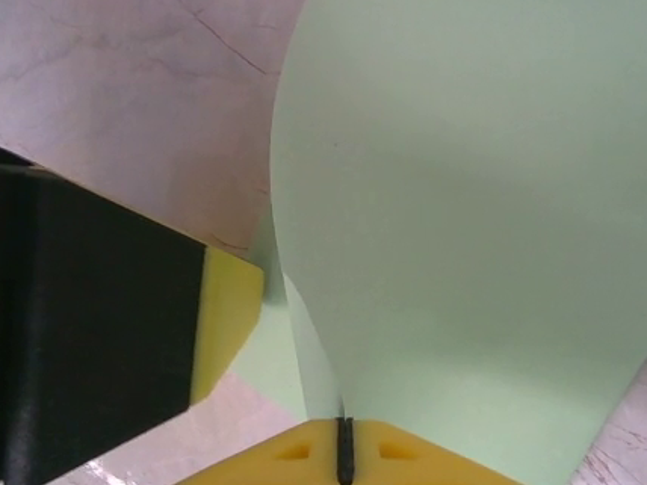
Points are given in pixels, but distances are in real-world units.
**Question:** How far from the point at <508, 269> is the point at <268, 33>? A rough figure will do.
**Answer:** 89 mm.

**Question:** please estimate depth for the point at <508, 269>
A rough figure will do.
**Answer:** 133 mm.

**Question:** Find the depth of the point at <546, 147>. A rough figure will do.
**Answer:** 127 mm.

